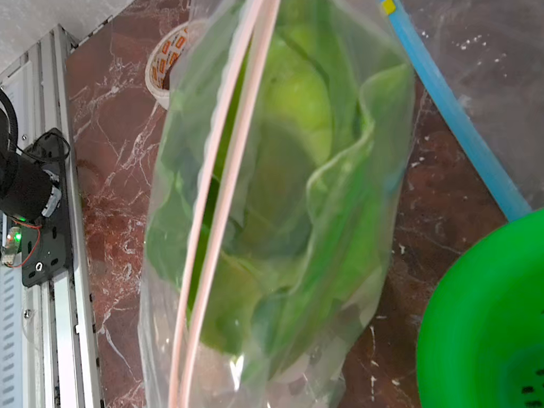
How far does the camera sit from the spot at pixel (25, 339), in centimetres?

32.2 centimetres

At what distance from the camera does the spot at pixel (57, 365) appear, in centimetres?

30.9 centimetres

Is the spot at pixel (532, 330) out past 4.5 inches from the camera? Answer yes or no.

yes

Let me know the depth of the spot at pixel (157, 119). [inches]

15.6 inches

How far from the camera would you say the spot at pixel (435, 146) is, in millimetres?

299 millimetres

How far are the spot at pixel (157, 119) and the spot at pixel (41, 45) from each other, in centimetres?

32.9 centimetres

